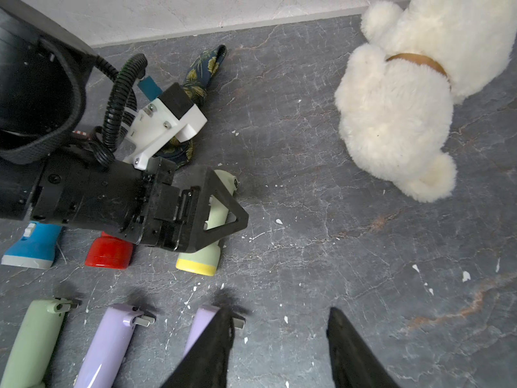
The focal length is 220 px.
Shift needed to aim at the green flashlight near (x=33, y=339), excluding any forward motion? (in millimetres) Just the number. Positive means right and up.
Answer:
(-295, -170)
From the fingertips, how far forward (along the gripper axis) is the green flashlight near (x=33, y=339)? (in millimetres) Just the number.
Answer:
93
